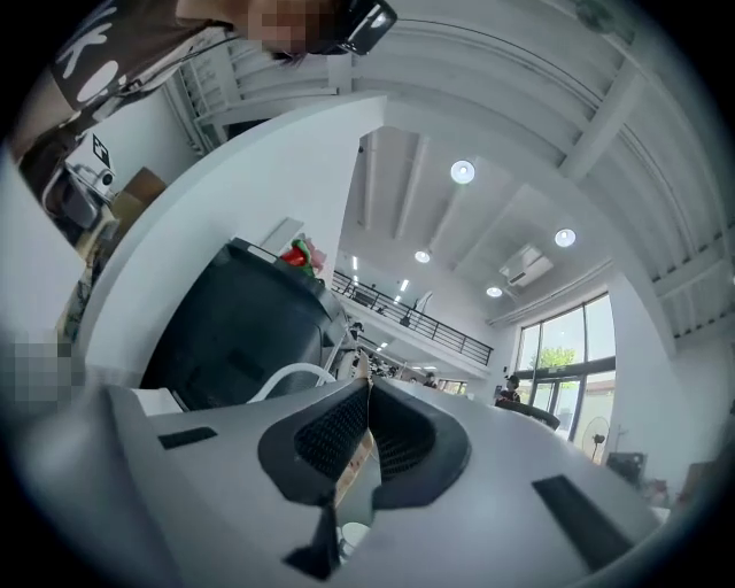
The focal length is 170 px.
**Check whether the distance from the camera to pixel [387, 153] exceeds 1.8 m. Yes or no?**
yes

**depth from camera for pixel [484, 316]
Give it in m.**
6.17

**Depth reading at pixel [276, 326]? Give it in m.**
0.47

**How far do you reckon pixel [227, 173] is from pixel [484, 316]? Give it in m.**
7.78

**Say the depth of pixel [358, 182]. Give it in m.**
5.54

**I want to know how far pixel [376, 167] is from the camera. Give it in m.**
4.95

